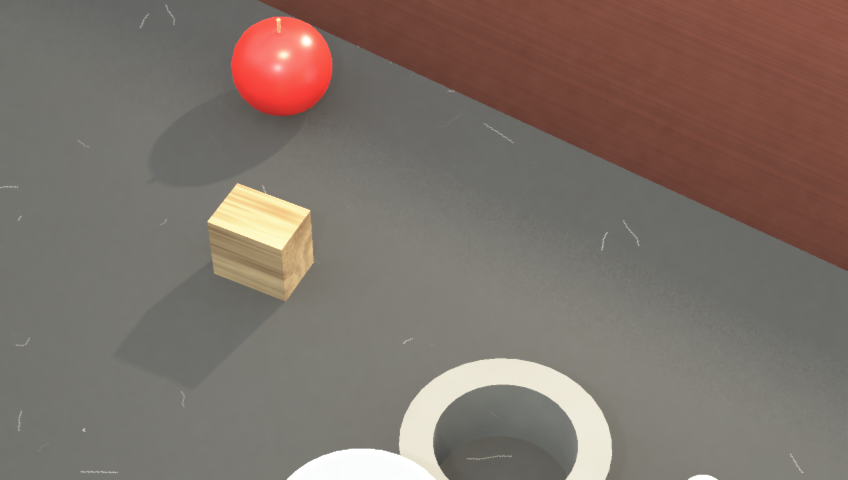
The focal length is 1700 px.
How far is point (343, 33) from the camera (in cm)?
175.3
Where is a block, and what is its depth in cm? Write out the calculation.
Pixel: (261, 241)
Endpoints: (244, 284), (277, 198)
Apparent size = √((277 - 244)² + (284 - 198)²) = 92 px
Real size ≈ 5.7 cm
Depth = focal length · real size / apparent size = 1700 · 5.7 / 92 = 105.3 cm
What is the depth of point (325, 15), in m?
1.751
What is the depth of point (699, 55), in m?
1.487
